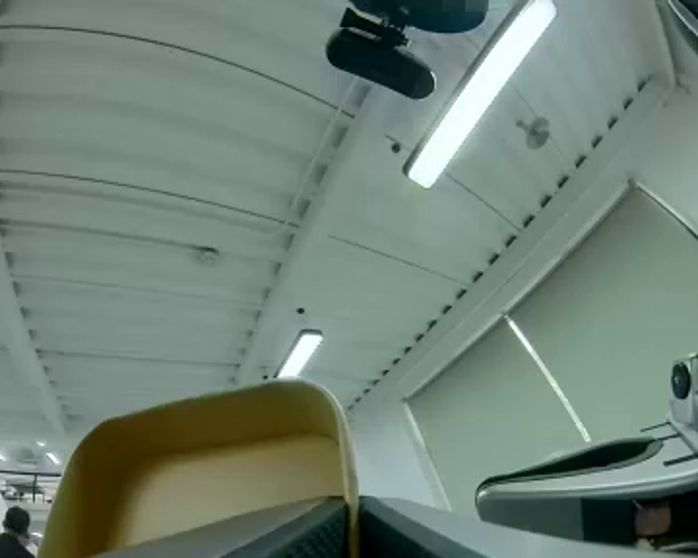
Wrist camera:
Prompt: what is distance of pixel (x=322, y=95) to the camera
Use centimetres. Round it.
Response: 186 centimetres or so.

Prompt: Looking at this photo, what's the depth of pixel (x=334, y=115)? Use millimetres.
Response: Estimated at 1965 millimetres.

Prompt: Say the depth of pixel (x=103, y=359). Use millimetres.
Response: It's 2766 millimetres away.

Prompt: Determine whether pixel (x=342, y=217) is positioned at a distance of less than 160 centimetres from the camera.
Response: nope

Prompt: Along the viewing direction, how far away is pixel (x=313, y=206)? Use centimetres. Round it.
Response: 237 centimetres from the camera.

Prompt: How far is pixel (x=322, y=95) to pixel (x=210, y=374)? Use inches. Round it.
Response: Around 130 inches.

